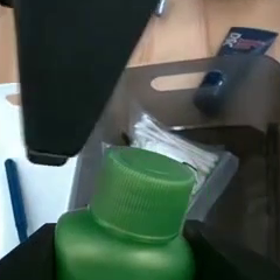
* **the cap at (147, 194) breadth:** 0.9 in
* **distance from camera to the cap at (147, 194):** 3.3 in
